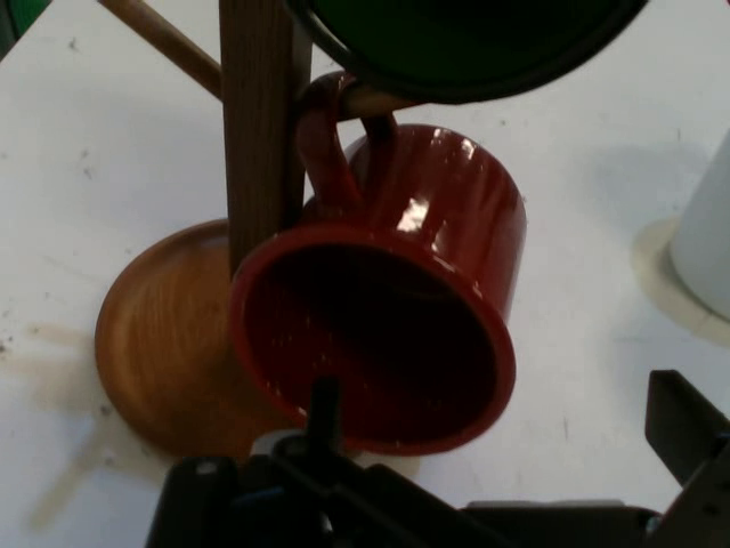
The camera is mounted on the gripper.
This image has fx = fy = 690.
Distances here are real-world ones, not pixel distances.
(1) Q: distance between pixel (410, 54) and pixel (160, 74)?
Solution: 14.8 in
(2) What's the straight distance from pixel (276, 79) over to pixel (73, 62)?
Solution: 13.7 in
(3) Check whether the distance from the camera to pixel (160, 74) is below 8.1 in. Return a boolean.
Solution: false
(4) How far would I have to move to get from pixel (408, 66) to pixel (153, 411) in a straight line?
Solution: 7.5 in
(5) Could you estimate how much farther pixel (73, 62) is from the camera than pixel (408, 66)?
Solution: 12.9 in
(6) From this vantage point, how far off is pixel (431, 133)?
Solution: 10.1 in
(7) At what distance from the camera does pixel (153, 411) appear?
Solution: 11.4 in
